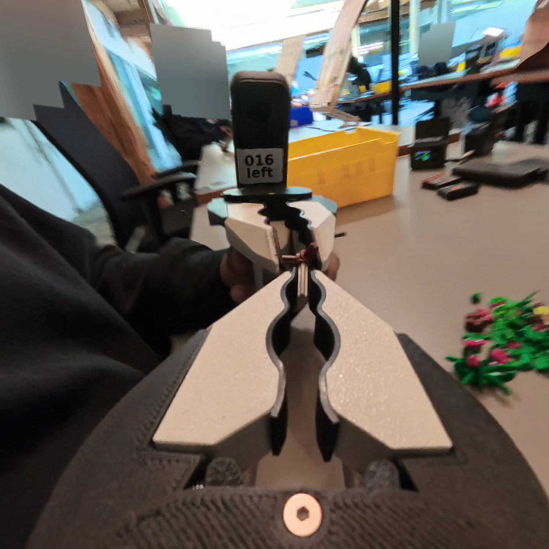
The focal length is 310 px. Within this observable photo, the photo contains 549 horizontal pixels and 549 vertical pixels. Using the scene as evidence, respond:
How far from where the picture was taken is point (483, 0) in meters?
5.031

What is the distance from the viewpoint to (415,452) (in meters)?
0.058

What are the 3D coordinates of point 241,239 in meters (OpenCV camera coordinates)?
(-0.017, -0.018, 0.176)

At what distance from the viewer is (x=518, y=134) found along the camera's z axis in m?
2.171

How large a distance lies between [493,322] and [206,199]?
72.5 centimetres

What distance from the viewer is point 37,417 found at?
17.9 centimetres

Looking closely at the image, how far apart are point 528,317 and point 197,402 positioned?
27.7 centimetres

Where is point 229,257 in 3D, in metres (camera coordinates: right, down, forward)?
(-0.039, -0.013, 0.288)

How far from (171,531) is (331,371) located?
0.046 meters

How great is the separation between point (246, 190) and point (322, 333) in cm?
19.0

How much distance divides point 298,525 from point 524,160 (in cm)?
77.4

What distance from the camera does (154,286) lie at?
34.9cm

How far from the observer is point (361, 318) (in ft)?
0.318

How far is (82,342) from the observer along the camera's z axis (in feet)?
0.826

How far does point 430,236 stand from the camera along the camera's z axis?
1.331 ft

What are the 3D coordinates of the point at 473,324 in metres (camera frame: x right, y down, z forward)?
(0.164, 0.042, 0.238)

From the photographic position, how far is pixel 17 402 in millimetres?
174
